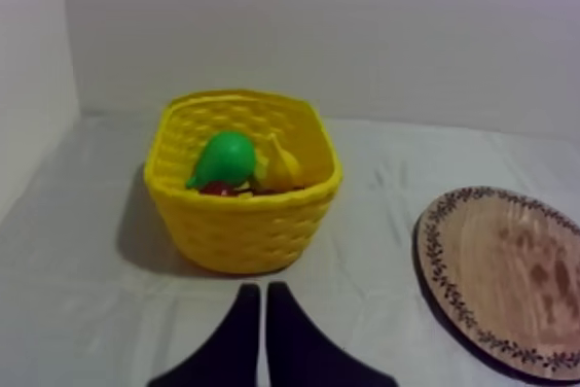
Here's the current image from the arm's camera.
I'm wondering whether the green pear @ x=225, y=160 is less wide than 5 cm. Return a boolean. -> false
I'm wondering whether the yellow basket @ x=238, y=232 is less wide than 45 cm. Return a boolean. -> true
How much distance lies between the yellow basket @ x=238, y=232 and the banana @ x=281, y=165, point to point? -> 15.0 cm
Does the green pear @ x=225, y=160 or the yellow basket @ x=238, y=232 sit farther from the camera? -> the green pear
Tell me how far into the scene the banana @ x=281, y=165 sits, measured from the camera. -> 47.3 cm
